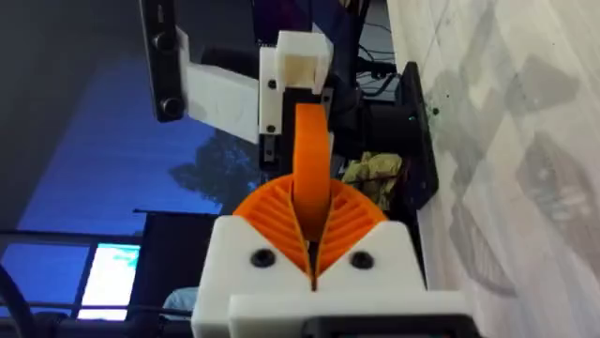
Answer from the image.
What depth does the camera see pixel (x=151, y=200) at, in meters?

2.24 m

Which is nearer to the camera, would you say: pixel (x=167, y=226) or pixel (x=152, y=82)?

pixel (x=152, y=82)

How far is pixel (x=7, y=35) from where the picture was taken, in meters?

2.39 m

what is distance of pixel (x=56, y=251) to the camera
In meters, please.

2.12 m

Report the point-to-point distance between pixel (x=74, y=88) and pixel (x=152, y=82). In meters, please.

2.52 m

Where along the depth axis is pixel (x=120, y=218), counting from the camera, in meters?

2.20 m

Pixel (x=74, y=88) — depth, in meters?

2.35 m

